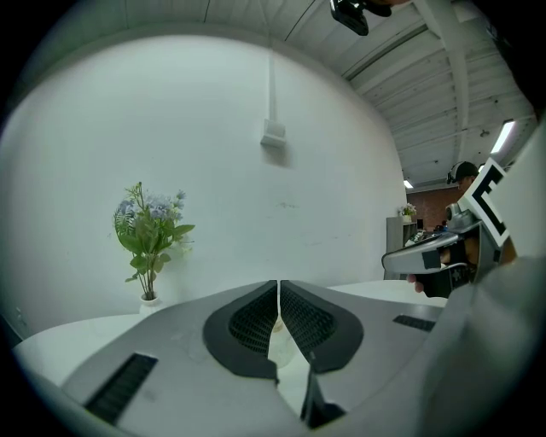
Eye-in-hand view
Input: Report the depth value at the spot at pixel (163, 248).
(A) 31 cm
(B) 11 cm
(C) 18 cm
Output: (C)
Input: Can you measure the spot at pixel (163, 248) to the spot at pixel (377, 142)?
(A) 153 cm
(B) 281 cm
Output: (A)
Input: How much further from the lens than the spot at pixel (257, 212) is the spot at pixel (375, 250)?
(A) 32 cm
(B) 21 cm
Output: (A)
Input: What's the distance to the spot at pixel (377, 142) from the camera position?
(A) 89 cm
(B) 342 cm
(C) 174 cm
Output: (A)
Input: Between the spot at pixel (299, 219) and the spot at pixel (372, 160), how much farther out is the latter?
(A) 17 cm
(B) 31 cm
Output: (B)
